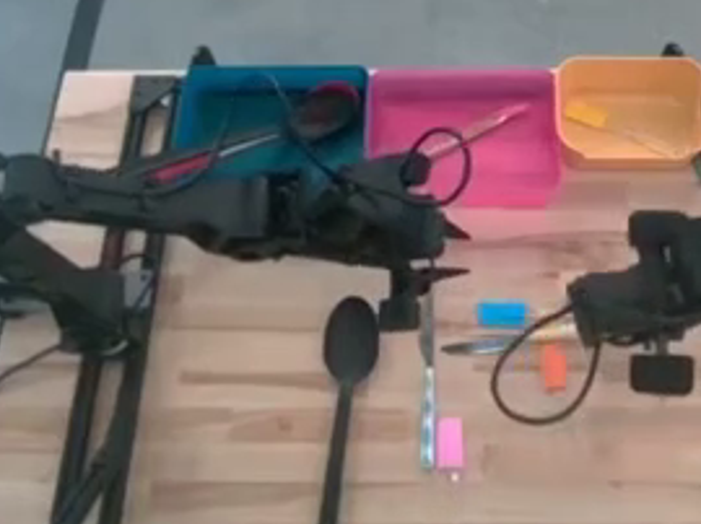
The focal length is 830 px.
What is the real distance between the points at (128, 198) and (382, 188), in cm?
21.6
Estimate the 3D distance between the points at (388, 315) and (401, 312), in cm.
2.0
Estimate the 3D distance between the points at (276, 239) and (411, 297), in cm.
15.4
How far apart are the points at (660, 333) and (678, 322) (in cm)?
14.8
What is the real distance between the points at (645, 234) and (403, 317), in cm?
26.1
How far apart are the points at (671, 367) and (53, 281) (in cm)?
62.3
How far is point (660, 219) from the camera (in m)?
0.85
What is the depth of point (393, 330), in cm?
82.5
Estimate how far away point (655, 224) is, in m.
0.85
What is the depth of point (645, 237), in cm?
85.0
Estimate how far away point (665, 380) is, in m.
0.82
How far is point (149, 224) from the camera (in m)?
0.72
